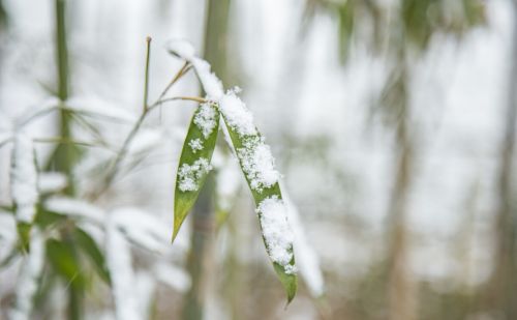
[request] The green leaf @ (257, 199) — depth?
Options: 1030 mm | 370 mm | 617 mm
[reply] 370 mm
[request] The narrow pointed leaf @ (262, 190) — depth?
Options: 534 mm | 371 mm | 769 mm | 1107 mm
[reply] 371 mm
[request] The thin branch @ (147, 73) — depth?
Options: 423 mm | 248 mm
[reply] 423 mm
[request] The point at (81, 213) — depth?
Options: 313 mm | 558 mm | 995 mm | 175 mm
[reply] 558 mm
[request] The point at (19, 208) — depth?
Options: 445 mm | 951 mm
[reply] 445 mm
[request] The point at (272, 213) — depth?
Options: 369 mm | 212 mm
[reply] 369 mm
